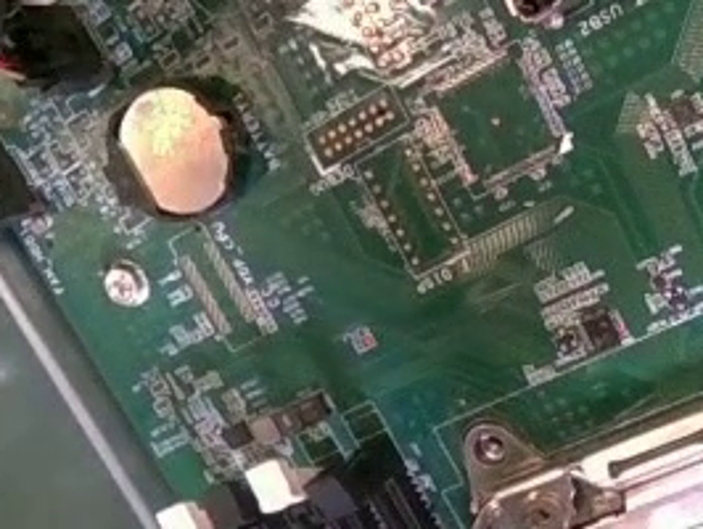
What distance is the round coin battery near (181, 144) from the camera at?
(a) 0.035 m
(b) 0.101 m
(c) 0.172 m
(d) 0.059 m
c
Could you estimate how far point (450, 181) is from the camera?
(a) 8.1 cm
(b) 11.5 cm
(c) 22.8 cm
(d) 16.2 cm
d
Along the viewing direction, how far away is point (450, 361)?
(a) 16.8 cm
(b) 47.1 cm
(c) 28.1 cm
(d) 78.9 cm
a
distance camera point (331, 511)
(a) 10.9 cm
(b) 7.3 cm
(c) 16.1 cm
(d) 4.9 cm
c
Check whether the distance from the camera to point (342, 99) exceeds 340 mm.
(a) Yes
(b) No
b
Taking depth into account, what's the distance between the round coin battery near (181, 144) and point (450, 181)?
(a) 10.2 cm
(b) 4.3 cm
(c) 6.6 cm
b
